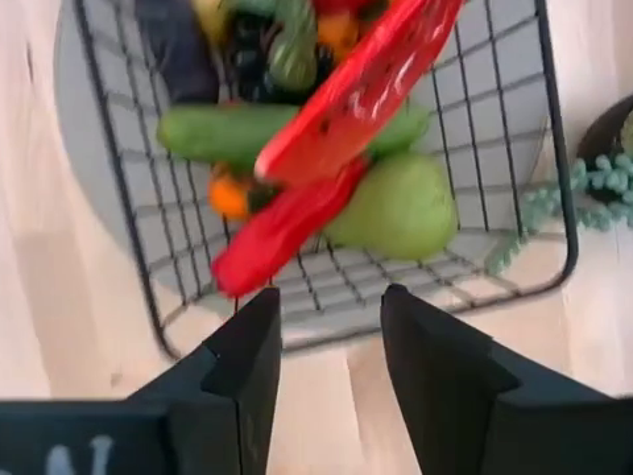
If this photo were mirrored horizontally, which would appear on the right, the green pear or the red chili located at (x=286, y=224)?
(a) the red chili
(b) the green pear
a

Taking the top-left corner as the origin, which would have the minimum y pixel coordinate, the green cucumber or the red chili located at (x=286, y=224)?
(a) the green cucumber
(b) the red chili
a

When passing the red chili located at (x=286, y=224) over to the green pear, does the object travel leftward in the photo?
(a) yes
(b) no
b

